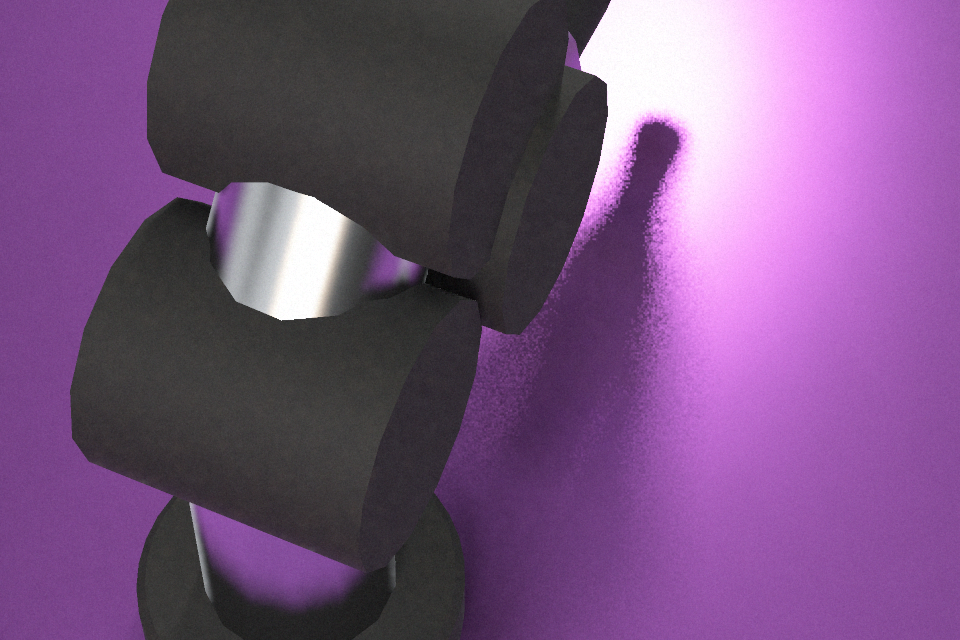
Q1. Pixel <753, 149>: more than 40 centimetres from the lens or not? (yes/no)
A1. yes

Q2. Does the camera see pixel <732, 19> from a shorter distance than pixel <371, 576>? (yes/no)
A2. no

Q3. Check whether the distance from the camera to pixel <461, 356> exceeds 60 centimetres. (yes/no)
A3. yes

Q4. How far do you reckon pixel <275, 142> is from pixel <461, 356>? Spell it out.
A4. twelve centimetres

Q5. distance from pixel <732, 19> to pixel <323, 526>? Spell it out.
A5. fifty-one centimetres

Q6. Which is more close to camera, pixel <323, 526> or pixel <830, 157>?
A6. pixel <323, 526>

